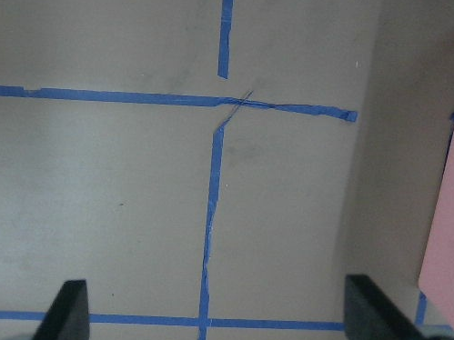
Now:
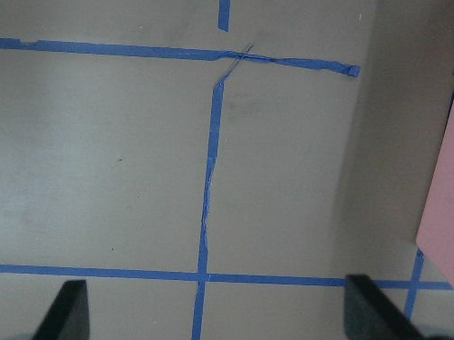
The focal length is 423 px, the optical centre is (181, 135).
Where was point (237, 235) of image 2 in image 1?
[238, 280]
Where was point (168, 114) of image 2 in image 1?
[169, 159]
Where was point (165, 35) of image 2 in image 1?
[165, 83]
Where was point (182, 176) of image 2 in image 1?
[183, 221]
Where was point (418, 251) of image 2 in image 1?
[421, 294]
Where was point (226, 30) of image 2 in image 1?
[225, 77]
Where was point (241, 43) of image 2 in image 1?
[241, 89]
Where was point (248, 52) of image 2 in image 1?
[248, 98]
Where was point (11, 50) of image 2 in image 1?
[14, 97]
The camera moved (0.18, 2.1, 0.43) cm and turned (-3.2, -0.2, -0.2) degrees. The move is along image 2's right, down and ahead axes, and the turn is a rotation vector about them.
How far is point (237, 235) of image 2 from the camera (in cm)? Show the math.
In image 1: (238, 280)
Lens distortion: small
Corrected for the turn = (238, 280) rotated by (3.2, 0.2, 0.2) degrees = (238, 254)
Parallax in y = 254 - 235 = 19 px
Pixels from centre = 254 - 135 = 119 px
Depth = (focal length × move down - pixels from centre × move ahead) / parallax = (423 × 2.1 - 119 × 0.43) / 19 = (888.3 - 51.17) / 19 = 837.13 / 19 = 44.1 cm
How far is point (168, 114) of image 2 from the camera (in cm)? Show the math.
In image 1: (169, 159)
Lens distortion: small
Corrected for the turn = (169, 159) rotated by (3.2, 0.2, 0.2) degrees = (170, 135)
Parallax in y = 135 - 114 = 21 px
Pixels from centre = 135 - 135 = 0 px
Depth = (focal length × move down - pixels from centre × move ahead) / parallax = (423 × 2.1 - 0 × 0.43) / 21 = (888.3 - 0) / 21 = 888.3 / 21 = 42.3 cm
